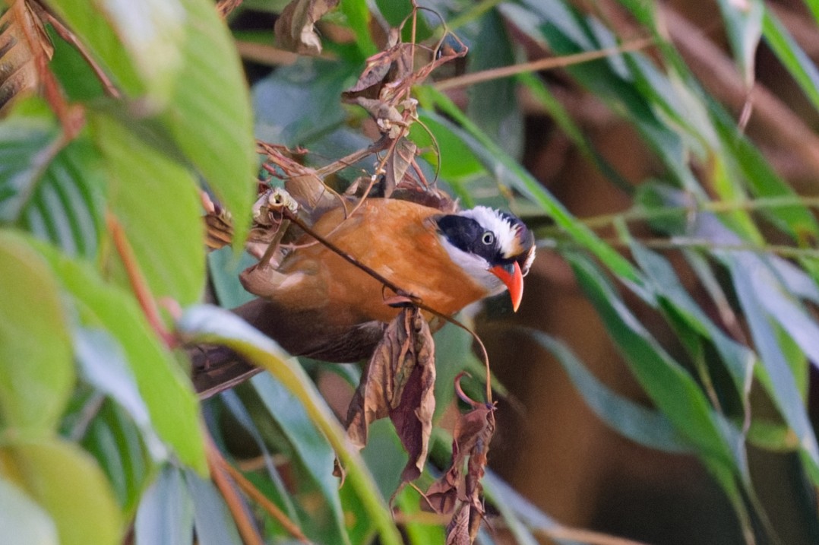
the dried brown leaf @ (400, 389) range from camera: 53.3 cm
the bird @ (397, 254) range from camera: 65.7 cm
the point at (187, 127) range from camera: 37.9 cm
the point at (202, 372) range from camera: 60.6 cm
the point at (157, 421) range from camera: 40.1 cm
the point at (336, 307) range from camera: 62.3 cm
